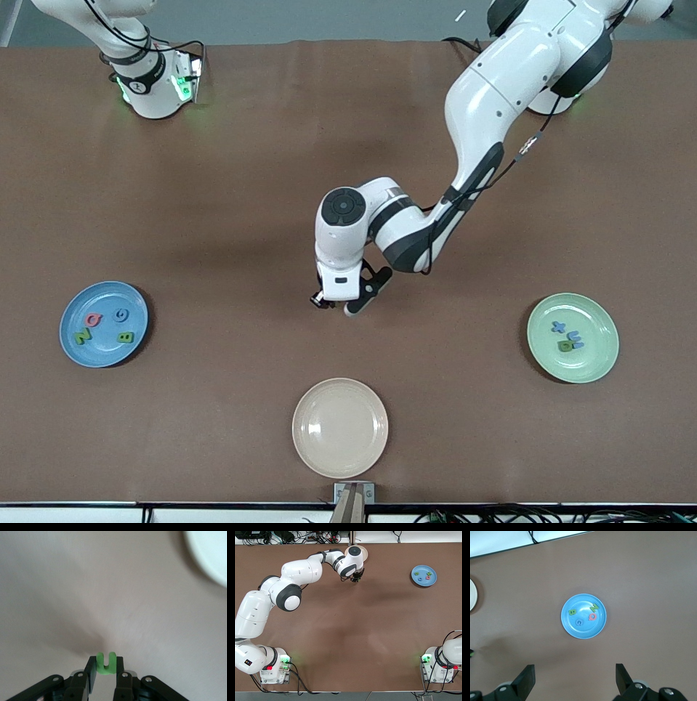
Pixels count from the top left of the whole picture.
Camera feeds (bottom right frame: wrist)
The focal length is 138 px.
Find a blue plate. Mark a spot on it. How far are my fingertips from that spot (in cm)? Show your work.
Where the fingertips would meet: pixel (575, 666), depth ≈ 16.4 cm
Blue plate: pixel (571, 628), depth ≈ 61.4 cm
Forward = object depth - fingertip depth = 61.4 - 16.4 = 45.0 cm
Right of the fingertips ≈ -4.7 cm
Down from the fingertips ≈ -0.6 cm
Distance = √(forward² + right² + down²) = √(45.0² + (-4.7)² + (-0.6)²) = 45.2 cm
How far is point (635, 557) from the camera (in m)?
0.618
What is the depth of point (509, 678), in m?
0.628
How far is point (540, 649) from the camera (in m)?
0.627
